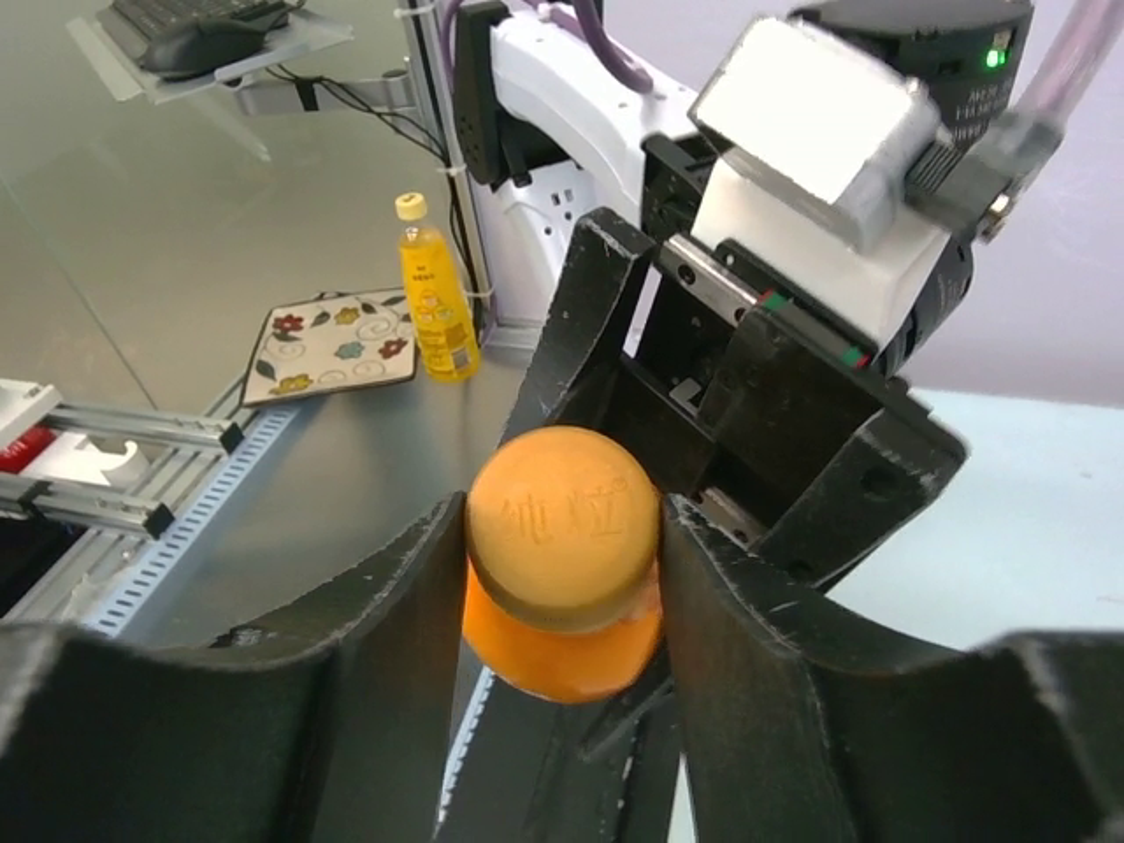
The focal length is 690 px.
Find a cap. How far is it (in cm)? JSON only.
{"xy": [564, 504], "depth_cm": 13.7}
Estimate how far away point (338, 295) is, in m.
0.989
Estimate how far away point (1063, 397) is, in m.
0.765
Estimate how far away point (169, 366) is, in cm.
102.1
